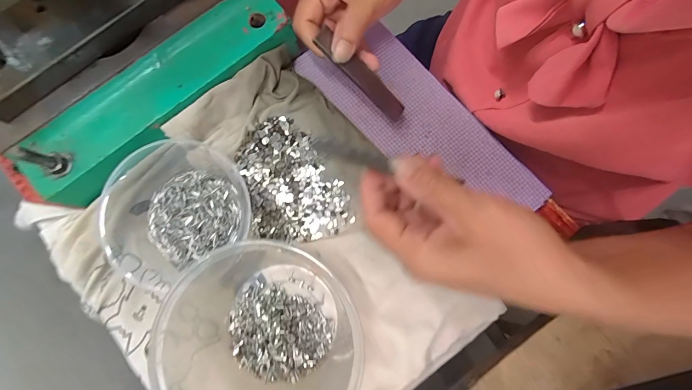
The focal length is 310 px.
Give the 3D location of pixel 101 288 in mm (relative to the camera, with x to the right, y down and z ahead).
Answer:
(-227, 87, 286)

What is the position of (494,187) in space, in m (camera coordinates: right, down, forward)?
(0.144, -0.007, 0.299)

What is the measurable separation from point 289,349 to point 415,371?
109mm

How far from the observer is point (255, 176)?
11.34 inches

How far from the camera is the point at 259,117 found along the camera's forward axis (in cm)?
29.9

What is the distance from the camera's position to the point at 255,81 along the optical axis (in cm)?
28.6

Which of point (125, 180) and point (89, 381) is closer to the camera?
point (125, 180)

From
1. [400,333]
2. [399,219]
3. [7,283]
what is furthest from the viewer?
[7,283]

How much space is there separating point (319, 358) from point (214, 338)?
0.096 m

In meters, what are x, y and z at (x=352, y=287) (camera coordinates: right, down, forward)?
(0.006, 0.084, 0.279)

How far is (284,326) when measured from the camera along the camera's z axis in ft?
0.898

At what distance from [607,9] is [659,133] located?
8.1 cm

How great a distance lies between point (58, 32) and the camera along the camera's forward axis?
23.7cm

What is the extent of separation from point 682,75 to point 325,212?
24.7cm

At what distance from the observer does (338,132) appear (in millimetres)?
301

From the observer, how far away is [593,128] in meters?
0.219

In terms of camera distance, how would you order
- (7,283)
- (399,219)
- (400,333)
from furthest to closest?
1. (7,283)
2. (400,333)
3. (399,219)

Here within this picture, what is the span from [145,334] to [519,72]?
416mm

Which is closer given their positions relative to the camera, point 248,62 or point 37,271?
point 248,62

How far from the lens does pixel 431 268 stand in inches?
6.41

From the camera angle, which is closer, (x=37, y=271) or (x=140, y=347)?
(x=140, y=347)

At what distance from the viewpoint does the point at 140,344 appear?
0.281 metres

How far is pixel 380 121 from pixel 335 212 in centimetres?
10.3
